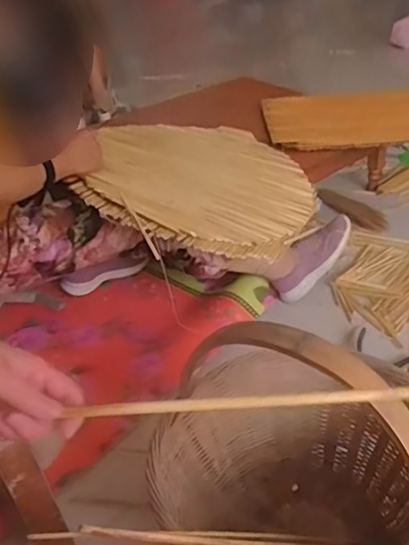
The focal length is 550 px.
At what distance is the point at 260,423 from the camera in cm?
93.6

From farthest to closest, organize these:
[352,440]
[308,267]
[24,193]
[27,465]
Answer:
[308,267] > [24,193] > [352,440] > [27,465]

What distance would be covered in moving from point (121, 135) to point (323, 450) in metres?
0.972

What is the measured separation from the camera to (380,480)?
87.4 centimetres

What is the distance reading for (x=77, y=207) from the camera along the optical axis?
4.191 ft

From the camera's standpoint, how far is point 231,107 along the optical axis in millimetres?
2017

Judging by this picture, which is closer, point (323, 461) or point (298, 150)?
point (323, 461)

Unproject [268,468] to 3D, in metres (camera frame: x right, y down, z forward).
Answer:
(0.115, 0.352, 0.948)

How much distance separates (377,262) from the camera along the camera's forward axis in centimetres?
159.5

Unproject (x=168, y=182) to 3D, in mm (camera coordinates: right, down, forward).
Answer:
(-75, -197, 1349)

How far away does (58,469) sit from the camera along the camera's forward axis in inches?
42.34

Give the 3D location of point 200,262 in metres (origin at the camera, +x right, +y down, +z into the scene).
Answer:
(-0.004, -0.018, 1.368)

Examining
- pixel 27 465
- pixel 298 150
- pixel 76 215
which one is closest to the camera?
pixel 27 465

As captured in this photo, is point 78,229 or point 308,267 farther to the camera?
point 308,267

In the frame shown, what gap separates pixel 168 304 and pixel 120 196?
307 mm

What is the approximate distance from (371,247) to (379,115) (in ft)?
1.359

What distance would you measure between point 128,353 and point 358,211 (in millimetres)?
946

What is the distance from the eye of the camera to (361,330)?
1.324m

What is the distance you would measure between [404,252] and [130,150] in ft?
2.689

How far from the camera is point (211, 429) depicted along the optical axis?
2.927ft

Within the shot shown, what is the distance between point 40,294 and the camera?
152.8cm

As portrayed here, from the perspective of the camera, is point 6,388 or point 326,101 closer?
point 6,388

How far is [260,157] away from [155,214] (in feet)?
1.416
